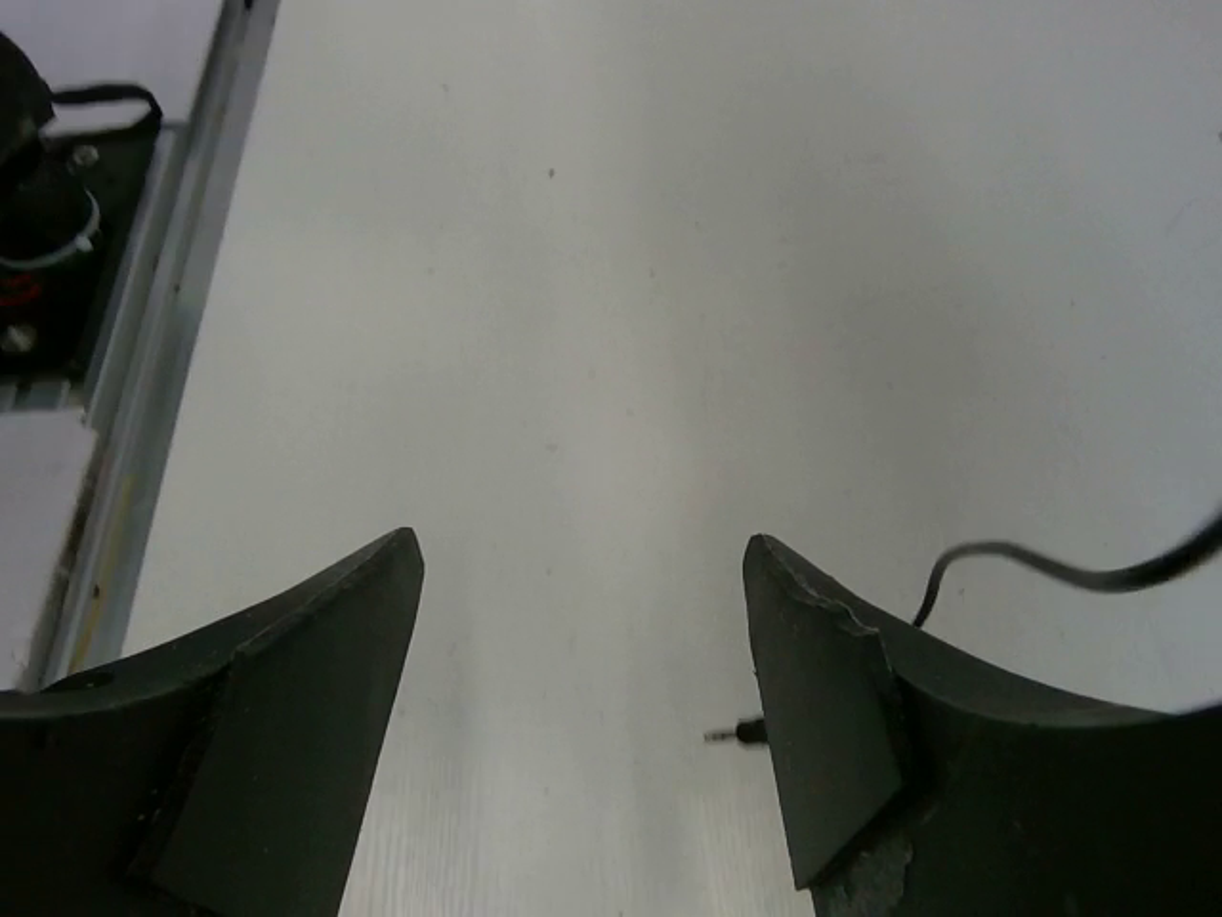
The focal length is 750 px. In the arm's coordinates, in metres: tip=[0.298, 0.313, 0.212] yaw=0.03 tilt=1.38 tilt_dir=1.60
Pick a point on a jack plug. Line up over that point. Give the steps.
Jack plug: at (736, 730)
Spot straight below the gripper: (593, 719)
Offset right in the picture: about 0.060 m
Offset up in the picture: about -0.004 m
Picture right, in the arm's axes = (cos(yaw), sin(yaw)) = (cos(0.03), sin(0.03)) = (1.000, 0.030)
Picture up, in the arm's axes = (-sin(yaw), cos(yaw)) = (-0.030, 1.000)
Move = offset right * picture right + offset up * picture up = 0.060 * (1.000, 0.030) + (-0.004) * (-0.030, 1.000) = (0.060, -0.002) m
Goal = tip + move = (0.298, 0.313) + (0.060, -0.002) = (0.358, 0.311) m
Length of the move = sqrt(0.060^2 + (-0.002)^2) = 0.060 m
Lined up before the move (within 0.02 m)? 0.060 >= 0.02, so no
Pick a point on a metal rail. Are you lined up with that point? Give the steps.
Metal rail: at (155, 344)
Spot straight below the gripper: (593, 719)
Offset right in the picture: about -0.247 m
Offset up in the picture: about 0.197 m
Picture right, in the arm's axes = (cos(yaw), sin(yaw)) = (cos(0.03), sin(0.03)) = (1.000, 0.030)
Picture up, in the arm's axes = (-sin(yaw), cos(yaw)) = (-0.030, 1.000)
Move = offset right * picture right + offset up * picture up = -0.247 * (1.000, 0.030) + 0.197 * (-0.030, 1.000) = (-0.253, 0.190) m
Goal = tip + move = (0.298, 0.313) + (-0.253, 0.190) = (0.045, 0.503) m
Length of the move = sqrt((-0.253)^2 + 0.190^2) = 0.316 m
Lined up (within 0.02 m)? 0.316 >= 0.02, so no
